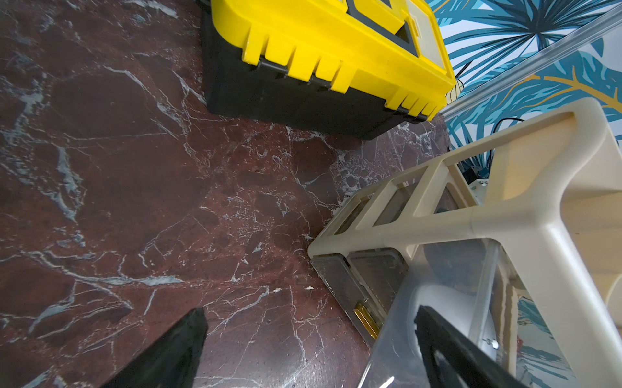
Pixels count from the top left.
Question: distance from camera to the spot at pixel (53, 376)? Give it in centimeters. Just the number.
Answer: 16.8

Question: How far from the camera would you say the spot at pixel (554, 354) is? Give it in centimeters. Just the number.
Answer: 58.5

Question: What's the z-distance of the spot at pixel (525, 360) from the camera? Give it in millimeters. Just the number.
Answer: 629

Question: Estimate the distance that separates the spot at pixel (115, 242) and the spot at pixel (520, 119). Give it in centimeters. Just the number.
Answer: 95.0

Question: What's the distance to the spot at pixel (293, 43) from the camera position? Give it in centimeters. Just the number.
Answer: 19.0

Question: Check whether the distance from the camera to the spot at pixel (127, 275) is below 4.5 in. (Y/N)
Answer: N

